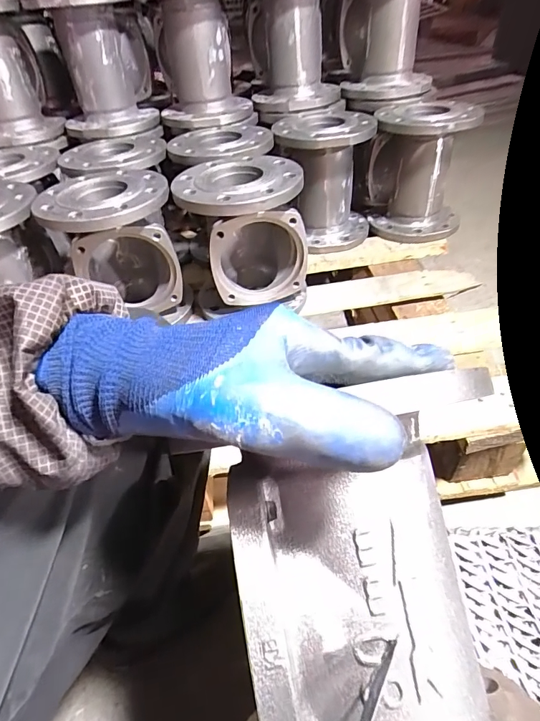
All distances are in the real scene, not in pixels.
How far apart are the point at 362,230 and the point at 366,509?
2.506 feet

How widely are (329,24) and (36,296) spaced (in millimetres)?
1163

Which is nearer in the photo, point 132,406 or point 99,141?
point 132,406

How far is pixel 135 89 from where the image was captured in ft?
2.826

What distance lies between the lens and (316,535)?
0.210 m

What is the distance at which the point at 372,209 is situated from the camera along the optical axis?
3.105 feet

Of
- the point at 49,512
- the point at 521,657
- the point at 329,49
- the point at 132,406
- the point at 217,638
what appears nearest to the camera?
the point at 132,406

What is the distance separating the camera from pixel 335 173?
0.797m

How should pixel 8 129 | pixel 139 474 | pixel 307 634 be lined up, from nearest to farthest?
1. pixel 307 634
2. pixel 139 474
3. pixel 8 129

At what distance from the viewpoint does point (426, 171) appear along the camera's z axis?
2.594ft

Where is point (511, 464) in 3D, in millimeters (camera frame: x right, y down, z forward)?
(346, 149, 598)

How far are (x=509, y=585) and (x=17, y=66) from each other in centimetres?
109.7

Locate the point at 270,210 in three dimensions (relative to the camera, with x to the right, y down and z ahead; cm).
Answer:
(0.1, -21.0, 58.5)

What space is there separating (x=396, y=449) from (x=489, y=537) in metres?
0.326

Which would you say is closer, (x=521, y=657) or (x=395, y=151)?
(x=521, y=657)

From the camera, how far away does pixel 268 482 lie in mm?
226

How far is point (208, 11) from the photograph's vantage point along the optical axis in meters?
0.725

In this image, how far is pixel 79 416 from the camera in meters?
0.188

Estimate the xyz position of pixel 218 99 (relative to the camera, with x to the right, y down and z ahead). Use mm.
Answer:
(-102, -520, 835)

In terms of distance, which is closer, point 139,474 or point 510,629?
point 139,474

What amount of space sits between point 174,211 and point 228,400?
3.390 feet

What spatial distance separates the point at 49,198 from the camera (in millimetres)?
614

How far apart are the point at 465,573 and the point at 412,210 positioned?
68.9cm
